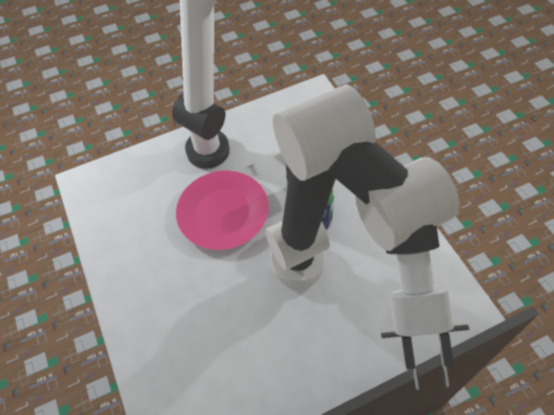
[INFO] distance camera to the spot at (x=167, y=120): 263 centimetres.
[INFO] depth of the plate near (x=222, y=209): 141 centimetres.
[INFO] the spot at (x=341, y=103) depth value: 73 centimetres.
